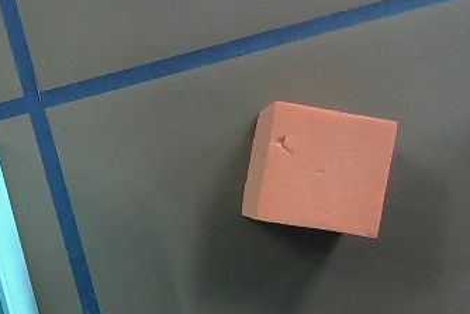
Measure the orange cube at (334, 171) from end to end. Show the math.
Physical span ≈ 7.1 cm
Edges: (251, 157), (387, 181)
Apparent span = √((387 - 251)² + (181 - 157)²) = 138 px
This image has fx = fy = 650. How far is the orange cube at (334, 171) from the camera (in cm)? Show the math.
Distance = focal length · physical span / apparent span = 650 · 7.1 / 138 = 33.4 cm
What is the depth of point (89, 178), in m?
0.387
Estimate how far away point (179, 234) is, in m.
0.389
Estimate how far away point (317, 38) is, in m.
0.383
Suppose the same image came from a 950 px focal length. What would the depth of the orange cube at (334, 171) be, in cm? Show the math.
Distance = focal length · physical span / apparent span = 950 · 7.1 / 138 = 48.9 cm
